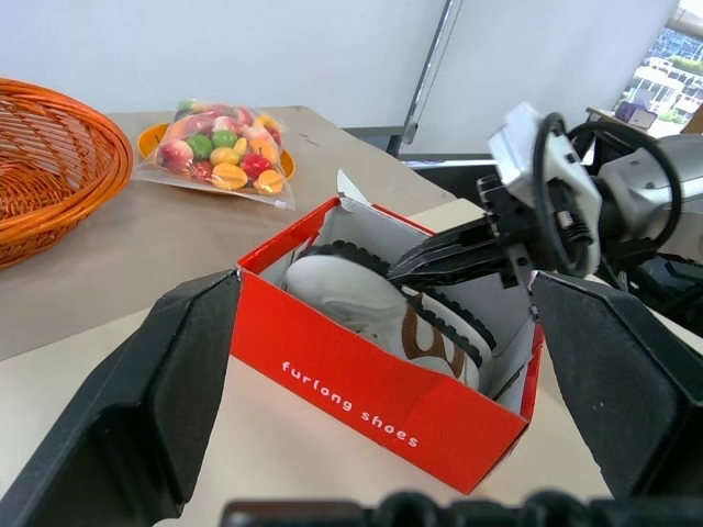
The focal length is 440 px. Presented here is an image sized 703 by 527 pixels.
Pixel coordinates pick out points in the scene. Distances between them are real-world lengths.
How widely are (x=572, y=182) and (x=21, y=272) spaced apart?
36.5cm

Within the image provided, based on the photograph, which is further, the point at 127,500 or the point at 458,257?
the point at 458,257

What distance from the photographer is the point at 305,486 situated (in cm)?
23.4

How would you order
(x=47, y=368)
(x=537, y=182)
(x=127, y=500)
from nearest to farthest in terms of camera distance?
(x=127, y=500) → (x=537, y=182) → (x=47, y=368)

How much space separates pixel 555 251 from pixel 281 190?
1.123 ft

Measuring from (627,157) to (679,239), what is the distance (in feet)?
0.171

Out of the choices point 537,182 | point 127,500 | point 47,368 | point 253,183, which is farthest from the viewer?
point 253,183

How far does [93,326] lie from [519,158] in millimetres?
283

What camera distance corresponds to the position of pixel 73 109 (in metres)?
0.364

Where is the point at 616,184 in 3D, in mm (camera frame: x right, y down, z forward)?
(142, -42, 232)

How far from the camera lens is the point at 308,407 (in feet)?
0.908

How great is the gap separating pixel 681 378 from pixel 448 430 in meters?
0.199

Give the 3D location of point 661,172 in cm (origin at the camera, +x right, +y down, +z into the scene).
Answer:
(16.1, -4.7, 22.5)

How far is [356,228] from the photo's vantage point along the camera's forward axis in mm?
363

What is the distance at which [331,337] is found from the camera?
250 millimetres

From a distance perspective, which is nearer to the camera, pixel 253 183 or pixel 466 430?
pixel 466 430

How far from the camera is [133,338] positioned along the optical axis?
2.70 inches

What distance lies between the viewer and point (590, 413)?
0.078 m

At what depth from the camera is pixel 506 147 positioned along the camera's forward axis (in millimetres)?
196

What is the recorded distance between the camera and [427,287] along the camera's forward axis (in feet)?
0.953

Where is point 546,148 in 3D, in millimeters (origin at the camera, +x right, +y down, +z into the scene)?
(81, -48, 180)

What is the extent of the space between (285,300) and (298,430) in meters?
0.080

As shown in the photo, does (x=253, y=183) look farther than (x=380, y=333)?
Yes
